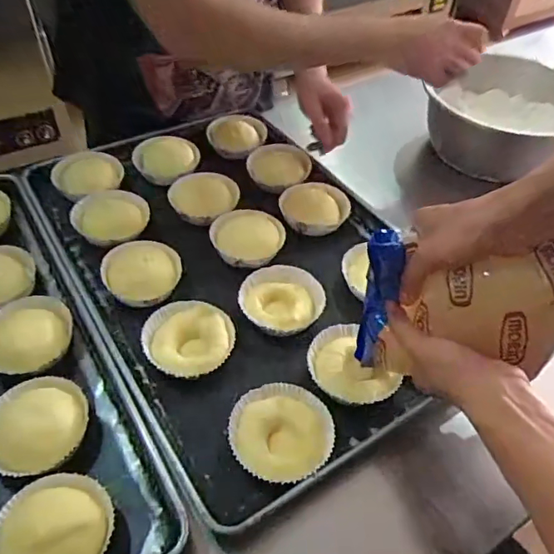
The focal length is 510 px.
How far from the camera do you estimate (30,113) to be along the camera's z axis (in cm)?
194.9

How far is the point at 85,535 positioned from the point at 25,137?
2.051 meters

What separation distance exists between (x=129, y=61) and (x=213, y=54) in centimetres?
14.1

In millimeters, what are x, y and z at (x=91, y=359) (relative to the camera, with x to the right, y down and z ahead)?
(-204, 91, 558)

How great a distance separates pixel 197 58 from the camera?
67.7cm

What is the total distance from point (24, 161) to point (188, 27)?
1.860 metres

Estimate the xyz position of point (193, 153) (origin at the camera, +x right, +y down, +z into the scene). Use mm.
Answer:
(-132, -194, 798)

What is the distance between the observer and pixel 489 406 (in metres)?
0.396

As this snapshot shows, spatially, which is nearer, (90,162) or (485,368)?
(485,368)

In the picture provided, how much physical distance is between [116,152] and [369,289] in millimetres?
499

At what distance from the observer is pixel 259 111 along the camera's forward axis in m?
0.918

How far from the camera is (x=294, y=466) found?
464 millimetres

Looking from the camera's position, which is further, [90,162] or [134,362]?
[90,162]

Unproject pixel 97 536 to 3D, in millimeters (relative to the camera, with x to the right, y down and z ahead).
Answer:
(-147, 213, 416)

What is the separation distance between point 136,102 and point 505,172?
594 mm

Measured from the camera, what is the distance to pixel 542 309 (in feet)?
1.390

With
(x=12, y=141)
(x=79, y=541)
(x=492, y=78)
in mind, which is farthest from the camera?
(x=12, y=141)

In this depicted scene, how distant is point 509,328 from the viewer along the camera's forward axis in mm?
420

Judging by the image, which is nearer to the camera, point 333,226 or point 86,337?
point 86,337

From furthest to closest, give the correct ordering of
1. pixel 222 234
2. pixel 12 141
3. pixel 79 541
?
pixel 12 141 > pixel 222 234 > pixel 79 541

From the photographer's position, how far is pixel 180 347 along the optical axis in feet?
1.853

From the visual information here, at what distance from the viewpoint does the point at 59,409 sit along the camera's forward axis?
0.487 metres

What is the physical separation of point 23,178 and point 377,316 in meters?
0.546
